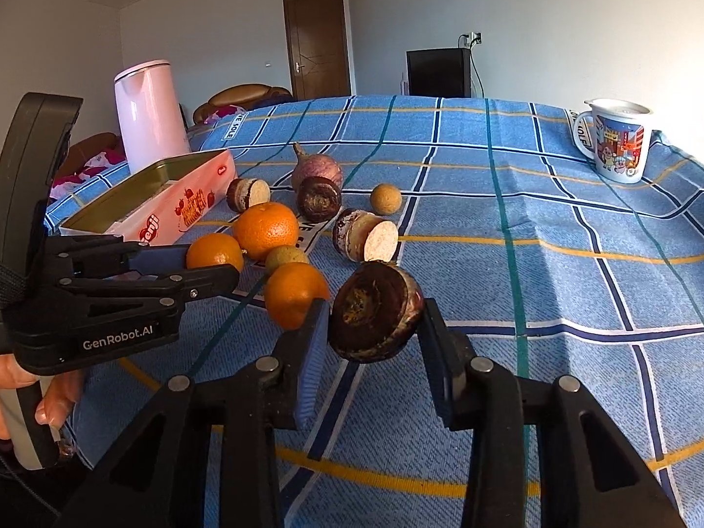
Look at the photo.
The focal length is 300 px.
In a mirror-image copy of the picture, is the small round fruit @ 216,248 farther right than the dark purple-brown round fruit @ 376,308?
yes

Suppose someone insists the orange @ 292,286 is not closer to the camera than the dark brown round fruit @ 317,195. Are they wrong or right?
wrong

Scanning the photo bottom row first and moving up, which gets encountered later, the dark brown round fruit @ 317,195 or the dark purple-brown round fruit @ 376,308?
the dark brown round fruit

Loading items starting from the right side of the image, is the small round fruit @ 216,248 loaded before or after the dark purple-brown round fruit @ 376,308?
after

